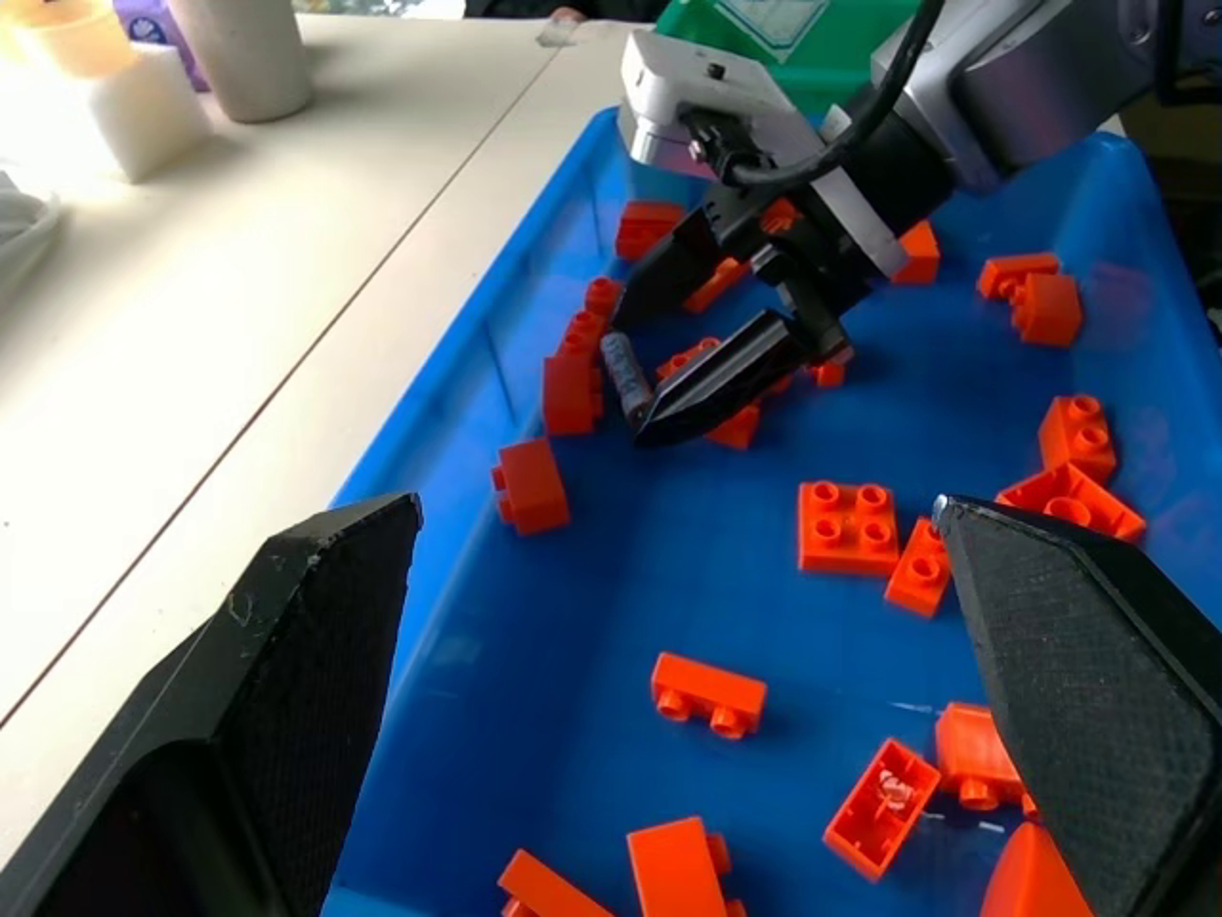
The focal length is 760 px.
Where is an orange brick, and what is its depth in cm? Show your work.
Location: (846, 524)
Endpoints: (799, 529), (896, 529)
Span in pixels = 896 - 799 = 97 px
Actual span: about 2.9 cm
Distance = focal length * actual span / span in pixels = 760 * 2.9 / 97 = 22.7 cm
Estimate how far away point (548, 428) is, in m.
0.278
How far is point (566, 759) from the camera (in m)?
0.202
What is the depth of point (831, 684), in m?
0.211
